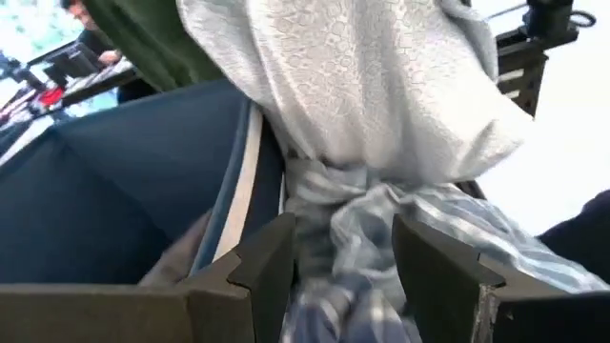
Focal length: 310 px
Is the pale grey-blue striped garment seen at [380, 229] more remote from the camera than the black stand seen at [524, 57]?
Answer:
No.
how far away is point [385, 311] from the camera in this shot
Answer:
About 16.7 centimeters.
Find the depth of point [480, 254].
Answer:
About 7.3 centimeters.
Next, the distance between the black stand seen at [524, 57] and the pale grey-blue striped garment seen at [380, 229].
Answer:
About 54.1 centimeters.
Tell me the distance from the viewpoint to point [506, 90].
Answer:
About 61.5 centimeters.
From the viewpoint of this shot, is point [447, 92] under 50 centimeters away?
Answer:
Yes.
